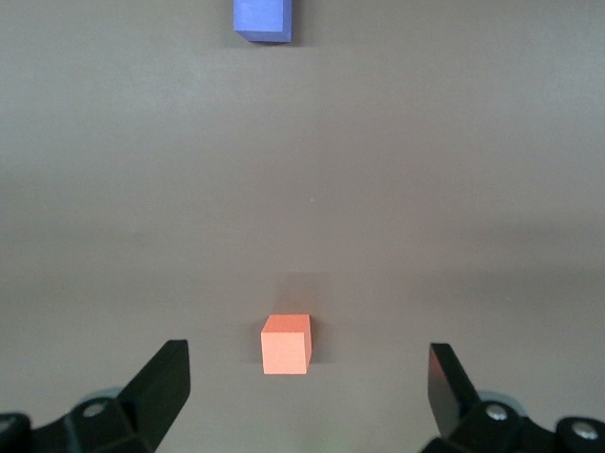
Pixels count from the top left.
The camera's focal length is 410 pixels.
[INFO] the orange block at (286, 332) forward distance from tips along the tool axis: 15.0 inches.
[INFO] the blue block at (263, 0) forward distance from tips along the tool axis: 13.8 inches.
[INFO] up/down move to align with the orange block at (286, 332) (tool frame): Down by 6.5 inches.
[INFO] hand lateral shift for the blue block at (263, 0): Left by 3.0 inches.
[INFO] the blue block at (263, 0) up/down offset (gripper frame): Up by 10.3 inches.
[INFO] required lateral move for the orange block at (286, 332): Left.
